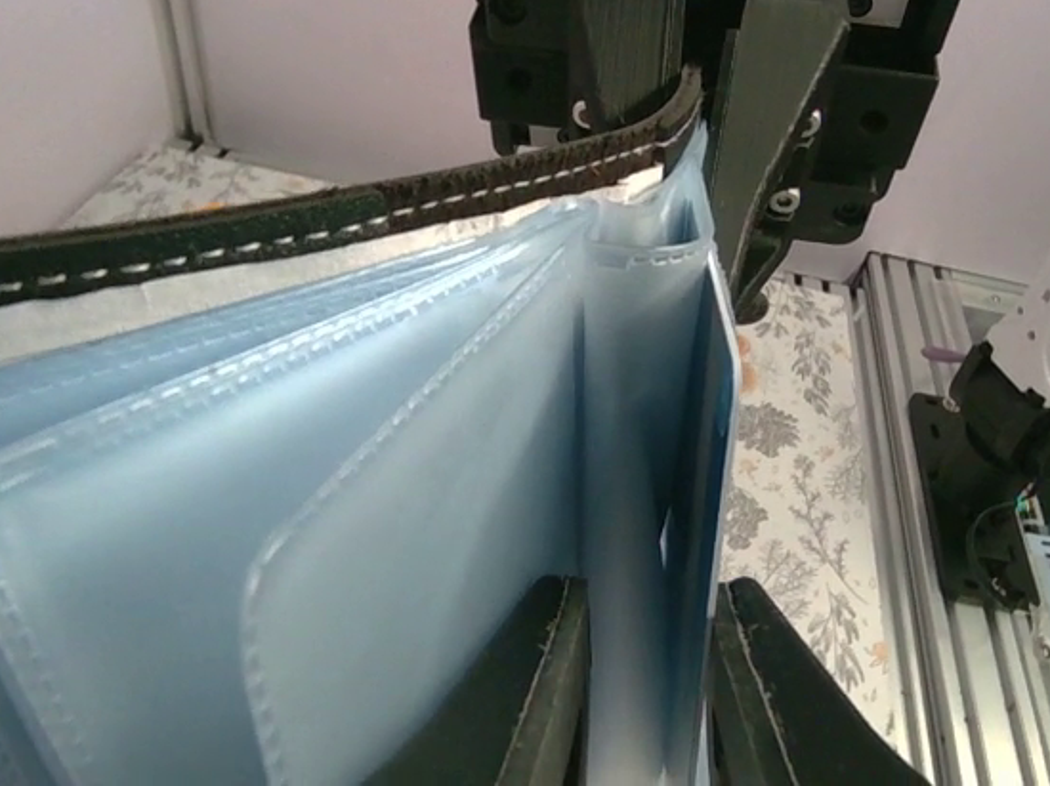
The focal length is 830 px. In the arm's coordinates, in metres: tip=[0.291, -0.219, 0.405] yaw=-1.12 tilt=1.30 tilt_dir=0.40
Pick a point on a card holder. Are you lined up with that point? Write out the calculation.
Card holder: at (105, 523)
Spot straight below the gripper: (647, 635)
Gap right in the image ≈ -0.044 m
Gap up in the image ≈ -0.015 m (measured in the arm's xy plane; from this camera angle, the point appears above the landing spot)
Image right, in the arm's axes = (cos(yaw), sin(yaw)) = (cos(-1.12), sin(-1.12)) = (0.436, -0.900)
Image up, in the arm's axes = (-sin(yaw), cos(yaw)) = (0.900, 0.436)
Move = gap right × image right + gap up × image up = -0.044 × (0.436, -0.900) + (-0.015) × (0.900, 0.436) = (-0.033, 0.033) m
Target = tip + move = (0.291, -0.219) + (-0.033, 0.033) = (0.258, -0.186) m
Distance to move = √((-0.033)² + 0.033²) = 0.047 m
Lined up (within 0.02 m)? 0.047 ≥ 0.02, so no
